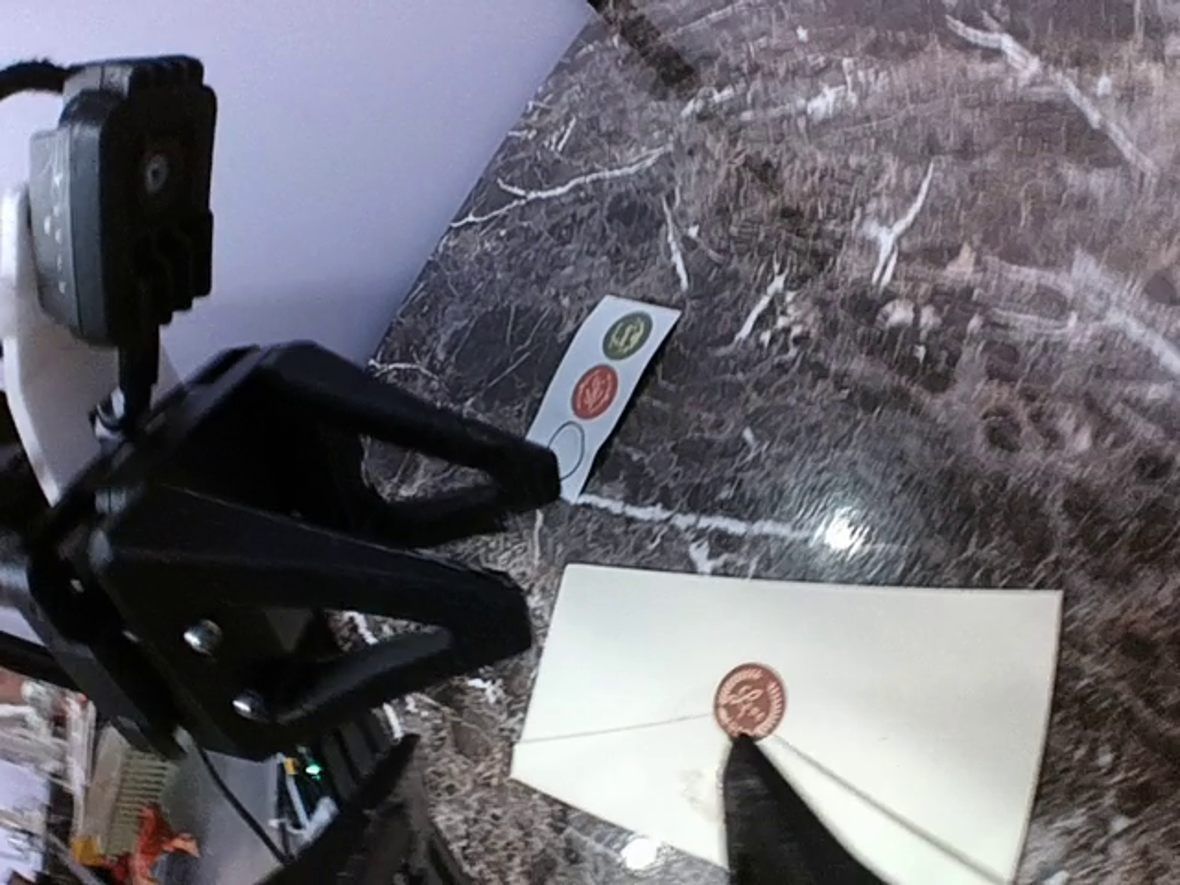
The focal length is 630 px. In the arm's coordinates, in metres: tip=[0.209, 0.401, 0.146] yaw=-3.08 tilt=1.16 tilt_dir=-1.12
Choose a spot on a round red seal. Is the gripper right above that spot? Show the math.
Round red seal: pixel (749, 699)
Going straight down, the gripper lands at: (839, 764)
Error right in the image ≈ -0.032 m
Error up in the image ≈ 0.029 m
Image right, in the arm's axes = (cos(yaw), sin(yaw)) = (cos(-3.08), sin(-3.08)) = (-0.998, -0.062)
Image up, in the arm's axes = (-sin(yaw), cos(yaw)) = (0.062, -0.998)
Move = error right · image right + error up · image up = -0.032 · (-0.998, -0.062) + 0.029 · (0.062, -0.998) = (0.034, -0.027) m
New position = tip + move = (0.209, 0.401) + (0.034, -0.027) = (0.243, 0.374) m
Length of the move = √(0.034² + (-0.027)²) = 0.043 m
Lined up (within 0.02 m)? 0.043 ≥ 0.02, so no
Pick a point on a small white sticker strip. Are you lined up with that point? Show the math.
Small white sticker strip: pixel (605, 378)
Going straight down, the gripper lands at: (839, 764)
Error right in the image ≈ -0.092 m
Error up in the image ≈ 0.205 m
Image right, in the arm's axes = (cos(yaw), sin(yaw)) = (cos(-3.08), sin(-3.08)) = (-0.998, -0.062)
Image up, in the arm's axes = (-sin(yaw), cos(yaw)) = (0.062, -0.998)
Move = error right · image right + error up · image up = -0.092 · (-0.998, -0.062) + 0.205 · (0.062, -0.998) = (0.105, -0.199) m
New position = tip + move = (0.209, 0.401) + (0.105, -0.199) = (0.314, 0.202) m
Length of the move = √(0.105² + (-0.199)²) = 0.225 m
Lined up (within 0.02 m)? 0.225 ≥ 0.02, so no
